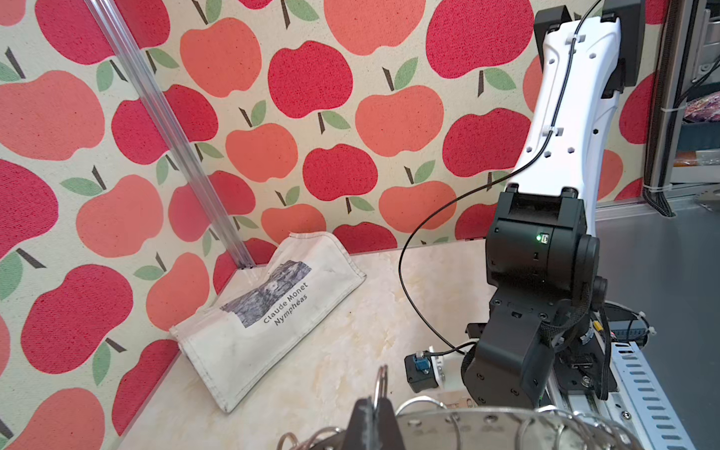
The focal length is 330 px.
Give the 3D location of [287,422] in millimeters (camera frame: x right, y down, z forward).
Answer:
(-113, 291, 535)

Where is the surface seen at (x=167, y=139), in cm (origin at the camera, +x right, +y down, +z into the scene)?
(-46.0, -19.2, 81.9)

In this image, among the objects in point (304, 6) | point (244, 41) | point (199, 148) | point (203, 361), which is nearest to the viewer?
point (203, 361)

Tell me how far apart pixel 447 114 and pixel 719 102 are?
536mm

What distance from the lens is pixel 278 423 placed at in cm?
54.0

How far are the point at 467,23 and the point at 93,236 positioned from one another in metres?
0.79

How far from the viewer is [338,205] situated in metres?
0.85

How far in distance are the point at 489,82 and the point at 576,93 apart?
1.214 ft

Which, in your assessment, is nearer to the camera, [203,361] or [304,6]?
[203,361]

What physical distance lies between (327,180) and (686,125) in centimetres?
74.7

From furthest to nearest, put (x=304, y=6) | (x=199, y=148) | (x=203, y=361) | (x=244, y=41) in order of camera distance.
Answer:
1. (x=199, y=148)
2. (x=244, y=41)
3. (x=304, y=6)
4. (x=203, y=361)

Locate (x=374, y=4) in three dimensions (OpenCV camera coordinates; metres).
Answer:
(0.027, -0.377, 0.608)

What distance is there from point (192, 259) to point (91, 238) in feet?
0.76

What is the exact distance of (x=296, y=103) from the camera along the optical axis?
0.74 meters

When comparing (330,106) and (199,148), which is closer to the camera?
(330,106)

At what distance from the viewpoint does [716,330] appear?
17.64 inches

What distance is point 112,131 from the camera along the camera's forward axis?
71.0cm

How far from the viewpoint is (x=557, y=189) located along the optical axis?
0.916 feet

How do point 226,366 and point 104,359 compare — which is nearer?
point 226,366

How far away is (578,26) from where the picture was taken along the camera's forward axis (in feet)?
1.05

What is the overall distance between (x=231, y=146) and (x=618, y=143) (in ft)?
2.80

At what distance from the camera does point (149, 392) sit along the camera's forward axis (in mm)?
702

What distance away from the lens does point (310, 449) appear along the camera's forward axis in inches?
6.34
